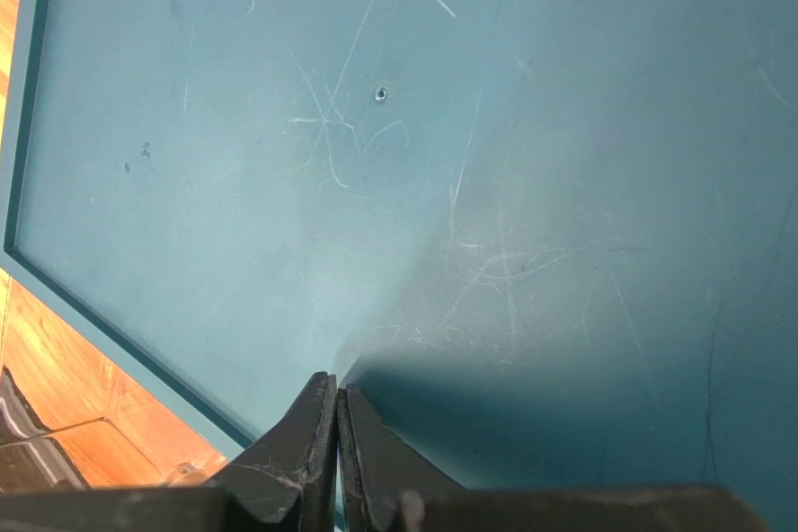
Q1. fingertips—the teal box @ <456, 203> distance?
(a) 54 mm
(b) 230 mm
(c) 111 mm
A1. (a) 54 mm

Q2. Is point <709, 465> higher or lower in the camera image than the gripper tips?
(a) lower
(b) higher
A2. (a) lower

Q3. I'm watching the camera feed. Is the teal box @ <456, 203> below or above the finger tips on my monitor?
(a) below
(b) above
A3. (b) above

